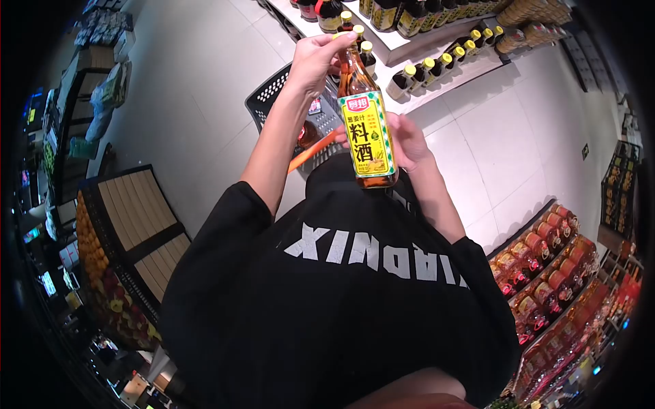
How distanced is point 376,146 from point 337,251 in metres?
0.154

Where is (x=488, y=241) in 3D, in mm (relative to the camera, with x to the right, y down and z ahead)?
(1332, 252, 1390)

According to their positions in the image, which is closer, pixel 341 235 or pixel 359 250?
pixel 359 250

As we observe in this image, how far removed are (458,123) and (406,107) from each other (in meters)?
0.867

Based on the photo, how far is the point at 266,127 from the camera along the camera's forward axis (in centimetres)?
28.8

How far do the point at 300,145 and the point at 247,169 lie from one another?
838 mm

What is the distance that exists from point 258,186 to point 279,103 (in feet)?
0.444

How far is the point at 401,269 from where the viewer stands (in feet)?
0.728

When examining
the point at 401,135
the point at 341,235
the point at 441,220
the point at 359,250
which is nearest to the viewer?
the point at 359,250

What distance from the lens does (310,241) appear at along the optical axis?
0.223 metres

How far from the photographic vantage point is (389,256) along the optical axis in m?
0.239

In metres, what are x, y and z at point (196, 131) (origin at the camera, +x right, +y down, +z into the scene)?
(-1.128, -0.667, 1.398)

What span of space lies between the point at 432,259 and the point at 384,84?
70.7cm

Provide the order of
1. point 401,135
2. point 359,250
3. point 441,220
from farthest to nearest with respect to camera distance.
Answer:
point 441,220, point 401,135, point 359,250

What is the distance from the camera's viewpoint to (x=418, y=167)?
0.341 metres

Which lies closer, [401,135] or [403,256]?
[403,256]

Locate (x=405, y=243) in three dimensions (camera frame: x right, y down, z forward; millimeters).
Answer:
(100, 43, 268)

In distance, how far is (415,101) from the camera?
0.669 metres

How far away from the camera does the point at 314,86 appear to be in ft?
0.864

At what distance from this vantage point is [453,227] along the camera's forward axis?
0.351 m

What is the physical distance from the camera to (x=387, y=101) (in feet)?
2.234

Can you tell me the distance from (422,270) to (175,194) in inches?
78.08
